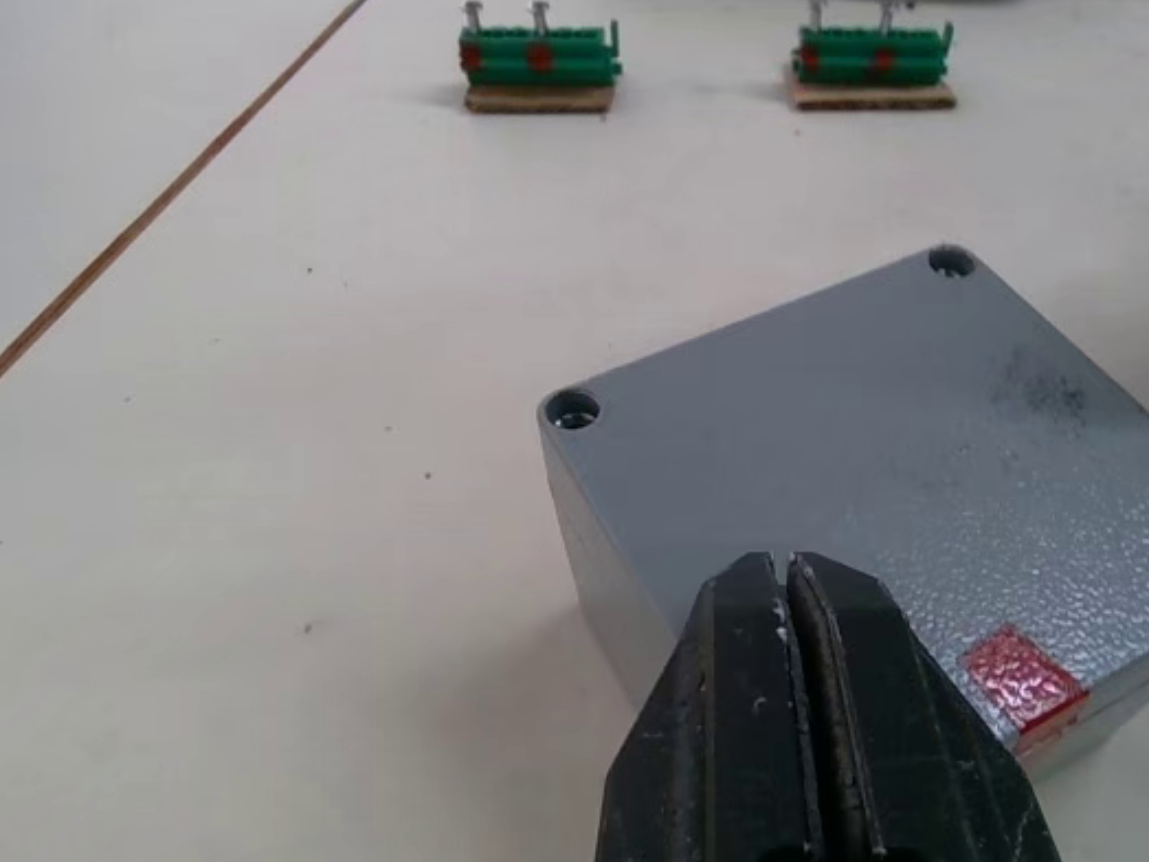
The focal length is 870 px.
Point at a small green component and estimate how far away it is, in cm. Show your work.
Pixel: (833, 53)
Edges: (791, 58), (947, 53)
Apparent span = sqrt((947 - 791)^2 + (58 - 53)^2) = 156 px
True span: about 4.7 cm
Distance = focal length * true span / apparent span = 870 * 4.7 / 156 = 26.2 cm
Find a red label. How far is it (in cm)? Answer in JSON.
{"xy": [1022, 680], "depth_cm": 9.8}
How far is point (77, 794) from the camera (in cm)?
13.5
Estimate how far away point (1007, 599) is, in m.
0.104
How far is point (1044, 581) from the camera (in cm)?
10.5
